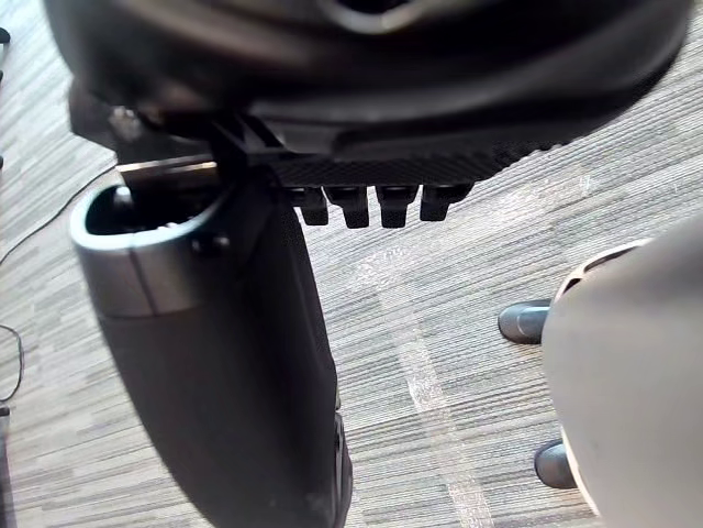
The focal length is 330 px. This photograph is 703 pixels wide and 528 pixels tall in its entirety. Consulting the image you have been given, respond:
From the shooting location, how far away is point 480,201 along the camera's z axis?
1.819 feet

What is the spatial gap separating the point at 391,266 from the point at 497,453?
0.336 metres

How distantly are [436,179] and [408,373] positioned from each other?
0.534 m

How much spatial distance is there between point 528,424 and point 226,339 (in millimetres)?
566

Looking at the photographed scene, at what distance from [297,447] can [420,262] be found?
531 mm

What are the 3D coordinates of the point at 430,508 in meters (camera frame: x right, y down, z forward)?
(0.112, 0.384, 0.529)

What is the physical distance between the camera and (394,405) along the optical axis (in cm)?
56.7

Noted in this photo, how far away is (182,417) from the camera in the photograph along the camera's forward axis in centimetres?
4.9

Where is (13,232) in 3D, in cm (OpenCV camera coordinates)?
(-111.6, -11.8, 103.2)

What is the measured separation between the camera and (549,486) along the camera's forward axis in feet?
1.586

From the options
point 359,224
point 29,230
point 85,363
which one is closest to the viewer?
point 359,224

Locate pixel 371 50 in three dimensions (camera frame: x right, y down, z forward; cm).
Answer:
(0.1, -2.6, 3.8)

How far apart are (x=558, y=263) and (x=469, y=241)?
0.441 feet

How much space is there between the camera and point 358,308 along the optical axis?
1.989 feet

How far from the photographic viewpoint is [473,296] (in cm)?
54.1

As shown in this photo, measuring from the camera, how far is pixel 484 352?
526 millimetres

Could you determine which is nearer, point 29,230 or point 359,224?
point 359,224

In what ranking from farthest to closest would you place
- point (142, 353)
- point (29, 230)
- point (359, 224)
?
point (29, 230), point (359, 224), point (142, 353)

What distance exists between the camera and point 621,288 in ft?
0.581

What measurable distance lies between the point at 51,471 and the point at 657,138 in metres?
1.518

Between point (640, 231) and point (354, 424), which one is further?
point (354, 424)

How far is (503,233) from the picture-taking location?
1.760 feet

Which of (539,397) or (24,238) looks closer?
(539,397)
